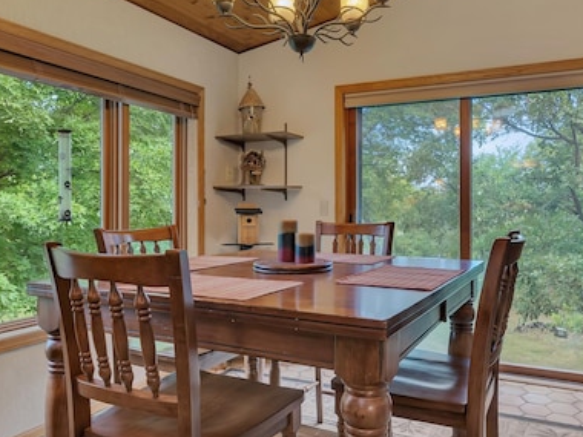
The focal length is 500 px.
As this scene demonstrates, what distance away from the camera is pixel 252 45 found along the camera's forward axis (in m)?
3.75

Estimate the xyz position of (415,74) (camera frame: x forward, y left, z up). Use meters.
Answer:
(3.23, -0.82, 0.95)

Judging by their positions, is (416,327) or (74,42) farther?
(74,42)

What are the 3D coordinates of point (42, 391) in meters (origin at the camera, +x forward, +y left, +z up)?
(2.55, 1.21, -0.85)

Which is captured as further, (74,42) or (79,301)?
(74,42)

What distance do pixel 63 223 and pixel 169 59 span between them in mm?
1214

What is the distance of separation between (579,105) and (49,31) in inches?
116

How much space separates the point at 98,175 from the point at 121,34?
2.65 ft

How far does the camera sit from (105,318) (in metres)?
1.54

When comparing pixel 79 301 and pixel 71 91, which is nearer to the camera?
pixel 79 301

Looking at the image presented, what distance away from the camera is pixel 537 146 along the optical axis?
3.03 meters

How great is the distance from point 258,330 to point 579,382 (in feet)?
8.49

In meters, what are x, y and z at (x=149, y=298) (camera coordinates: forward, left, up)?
(1.38, 0.38, -0.21)

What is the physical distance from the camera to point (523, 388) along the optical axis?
293 centimetres

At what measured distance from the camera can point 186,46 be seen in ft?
10.9

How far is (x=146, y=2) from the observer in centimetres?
295

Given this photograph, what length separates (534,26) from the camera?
2.87 metres

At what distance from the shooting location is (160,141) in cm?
334

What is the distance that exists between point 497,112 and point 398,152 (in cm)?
70

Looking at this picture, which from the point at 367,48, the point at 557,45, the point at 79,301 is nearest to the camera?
the point at 79,301

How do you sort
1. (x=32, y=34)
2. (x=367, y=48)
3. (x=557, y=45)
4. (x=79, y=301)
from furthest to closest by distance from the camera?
(x=367, y=48) > (x=557, y=45) > (x=32, y=34) > (x=79, y=301)

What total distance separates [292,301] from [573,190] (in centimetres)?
242

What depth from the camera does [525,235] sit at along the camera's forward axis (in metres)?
3.09
